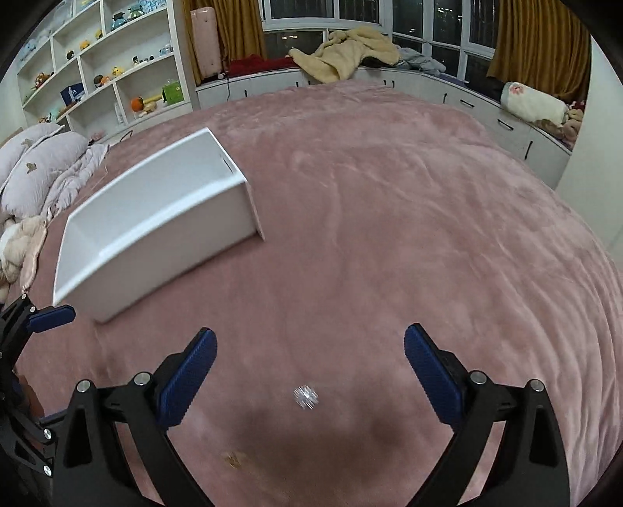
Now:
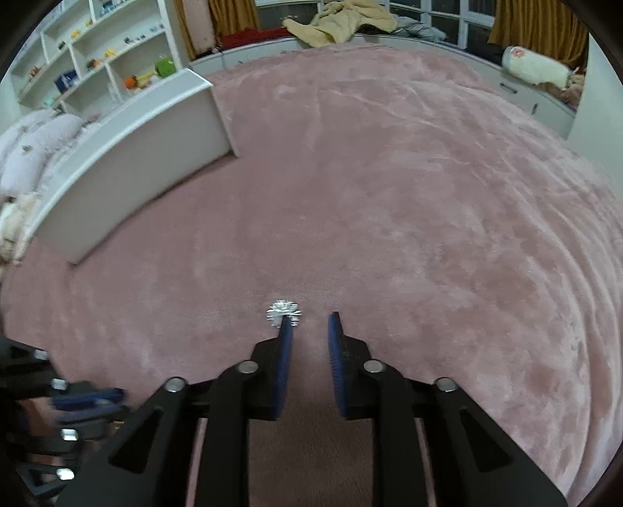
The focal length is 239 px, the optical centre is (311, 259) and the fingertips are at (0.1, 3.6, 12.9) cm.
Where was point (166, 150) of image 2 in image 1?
[197, 234]
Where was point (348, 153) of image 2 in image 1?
[365, 249]
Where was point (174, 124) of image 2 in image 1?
[207, 212]
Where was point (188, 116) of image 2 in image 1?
[221, 205]
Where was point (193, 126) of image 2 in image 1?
[224, 212]
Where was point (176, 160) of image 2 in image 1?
[206, 241]
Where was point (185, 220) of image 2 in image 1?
[223, 308]
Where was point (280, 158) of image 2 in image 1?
[305, 251]
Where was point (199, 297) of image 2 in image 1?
[250, 383]
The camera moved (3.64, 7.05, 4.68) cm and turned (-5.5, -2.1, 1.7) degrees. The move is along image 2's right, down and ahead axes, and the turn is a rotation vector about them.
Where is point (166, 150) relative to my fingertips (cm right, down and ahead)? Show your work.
In image 1: (197, 234)
Lens distortion: too large to triangulate
Estimated depth ≈ 20.7 cm
Right of the camera ≈ -16.0 cm
Down from the camera ≈ -11.9 cm
Offset = (right, down, depth) − fingertips = (-16.0, -11.9, 20.7) − (0.1, 3.6, 12.9) = (-16.1, -15.5, 7.8) cm
Would the fingertips close on that exact spot? no
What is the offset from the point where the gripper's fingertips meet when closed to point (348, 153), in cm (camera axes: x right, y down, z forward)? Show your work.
In image 1: (365, 249)
Lens distortion: too large to triangulate
Estimated depth ≈ 23.2 cm
Right of the camera ≈ 3.8 cm
Down from the camera ≈ -11.1 cm
Offset = (right, down, depth) − fingertips = (3.8, -11.1, 23.2) − (0.1, 3.6, 12.9) = (3.7, -14.7, 10.3) cm
Would the fingertips close on that exact spot? no
